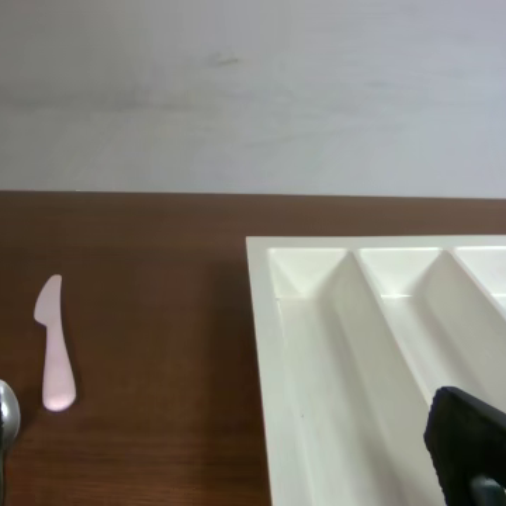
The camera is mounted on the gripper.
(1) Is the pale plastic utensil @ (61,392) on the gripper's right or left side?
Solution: left
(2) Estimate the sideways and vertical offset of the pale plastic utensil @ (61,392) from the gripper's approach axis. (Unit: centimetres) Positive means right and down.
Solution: -10.5, 14.7
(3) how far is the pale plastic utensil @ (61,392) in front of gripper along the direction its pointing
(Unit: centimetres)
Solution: 16.4
